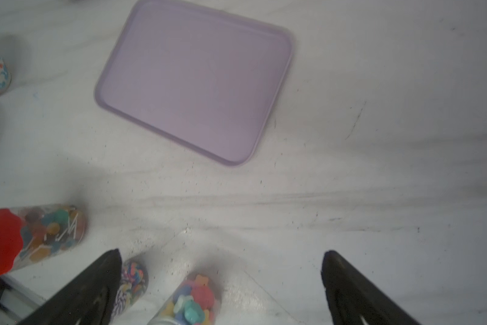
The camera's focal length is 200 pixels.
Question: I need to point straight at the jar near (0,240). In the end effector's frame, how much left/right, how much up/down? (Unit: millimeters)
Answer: The in-plane displacement from the gripper axis to the jar near (0,240) amounts to 249 millimeters to the left and 105 millimeters down.

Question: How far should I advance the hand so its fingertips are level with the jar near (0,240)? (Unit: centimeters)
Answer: About 9.6 centimeters along the axis.

